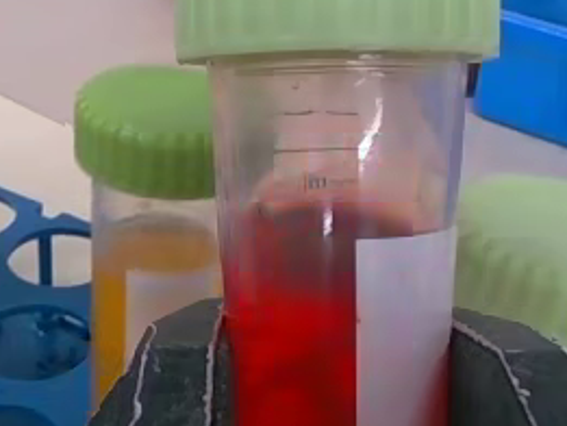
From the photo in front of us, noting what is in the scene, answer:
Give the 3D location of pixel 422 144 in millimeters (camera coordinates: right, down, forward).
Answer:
(13, -7, 83)

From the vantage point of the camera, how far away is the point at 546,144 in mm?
419

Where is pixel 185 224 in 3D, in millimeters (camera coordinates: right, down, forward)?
(-17, 2, 152)

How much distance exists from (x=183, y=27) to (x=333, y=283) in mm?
29

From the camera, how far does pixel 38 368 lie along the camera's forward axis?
20.2 centimetres

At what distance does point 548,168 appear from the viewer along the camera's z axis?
404 mm

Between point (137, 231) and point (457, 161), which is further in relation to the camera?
point (137, 231)

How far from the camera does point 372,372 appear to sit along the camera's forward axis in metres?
0.082

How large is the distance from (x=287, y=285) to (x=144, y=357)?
1.5cm

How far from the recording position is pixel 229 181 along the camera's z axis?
3.43 inches

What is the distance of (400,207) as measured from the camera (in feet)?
0.269

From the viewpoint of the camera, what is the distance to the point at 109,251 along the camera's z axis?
0.159 meters

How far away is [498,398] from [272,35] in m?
0.038

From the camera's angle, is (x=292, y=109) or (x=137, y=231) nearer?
(x=292, y=109)

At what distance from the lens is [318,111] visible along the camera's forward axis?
0.080 m

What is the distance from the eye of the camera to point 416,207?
83mm

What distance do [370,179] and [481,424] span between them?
2.5 centimetres

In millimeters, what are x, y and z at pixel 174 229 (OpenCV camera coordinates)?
(-19, 3, 152)

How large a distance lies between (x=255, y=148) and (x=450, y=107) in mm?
20
